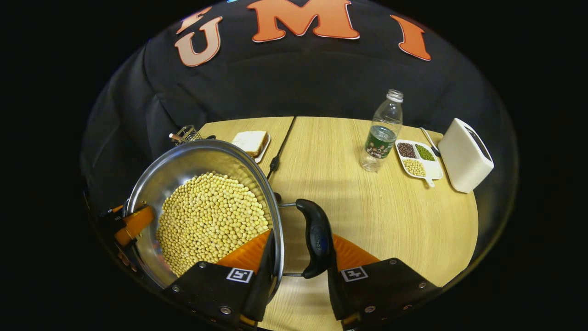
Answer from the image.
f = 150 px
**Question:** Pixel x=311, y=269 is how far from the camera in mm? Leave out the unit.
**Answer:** 88

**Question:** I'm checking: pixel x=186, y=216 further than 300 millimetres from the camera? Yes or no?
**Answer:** no

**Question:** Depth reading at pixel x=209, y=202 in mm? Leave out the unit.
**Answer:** 182

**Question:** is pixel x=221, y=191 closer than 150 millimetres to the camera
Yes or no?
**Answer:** no

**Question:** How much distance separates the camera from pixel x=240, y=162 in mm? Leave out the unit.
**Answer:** 160

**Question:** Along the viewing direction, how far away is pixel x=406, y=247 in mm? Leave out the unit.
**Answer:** 149

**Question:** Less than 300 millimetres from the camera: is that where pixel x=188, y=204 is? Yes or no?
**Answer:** yes

